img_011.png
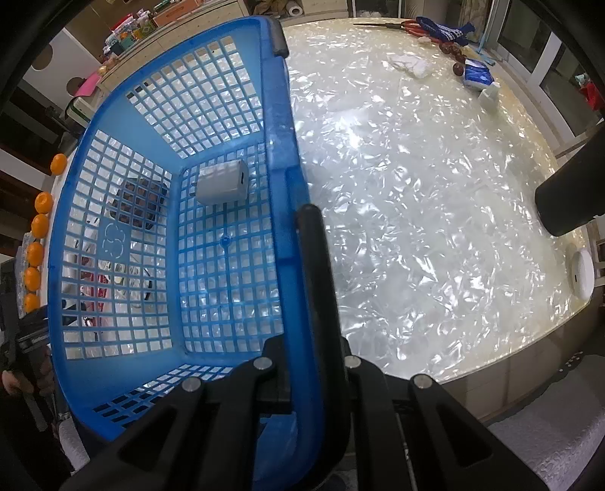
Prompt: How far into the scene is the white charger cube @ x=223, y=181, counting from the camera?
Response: 19.7 centimeters

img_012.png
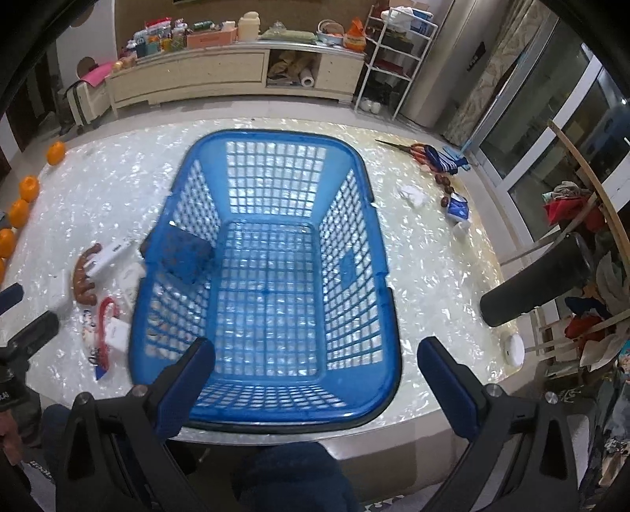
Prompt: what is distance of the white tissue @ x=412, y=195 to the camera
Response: 43.1 centimeters

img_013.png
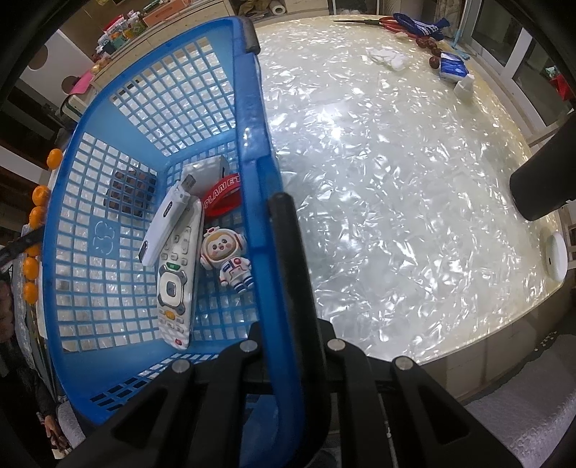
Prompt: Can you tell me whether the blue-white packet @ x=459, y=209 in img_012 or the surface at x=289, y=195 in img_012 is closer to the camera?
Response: The surface at x=289, y=195 in img_012

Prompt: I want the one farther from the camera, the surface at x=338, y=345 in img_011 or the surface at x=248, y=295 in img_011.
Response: The surface at x=248, y=295 in img_011

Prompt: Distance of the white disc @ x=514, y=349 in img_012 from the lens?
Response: 31.7 centimeters

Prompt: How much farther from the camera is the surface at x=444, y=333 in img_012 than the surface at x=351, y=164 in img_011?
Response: 12.0 centimeters

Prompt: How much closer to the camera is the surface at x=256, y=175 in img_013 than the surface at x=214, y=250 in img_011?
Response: 15.2 centimeters

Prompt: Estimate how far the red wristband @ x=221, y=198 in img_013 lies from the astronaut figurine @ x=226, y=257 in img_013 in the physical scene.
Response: 5.5 centimeters

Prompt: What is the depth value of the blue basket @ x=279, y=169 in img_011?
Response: 6.4 centimeters

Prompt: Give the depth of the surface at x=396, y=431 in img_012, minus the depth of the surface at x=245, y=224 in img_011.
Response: 42.5 centimeters

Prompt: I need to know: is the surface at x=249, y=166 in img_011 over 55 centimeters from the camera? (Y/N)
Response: N

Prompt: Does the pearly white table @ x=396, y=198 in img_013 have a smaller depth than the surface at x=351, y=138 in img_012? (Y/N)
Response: Y

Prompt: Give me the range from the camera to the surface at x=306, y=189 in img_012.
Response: 30.8 centimeters

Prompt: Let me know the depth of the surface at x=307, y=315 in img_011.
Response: 6.1 centimeters

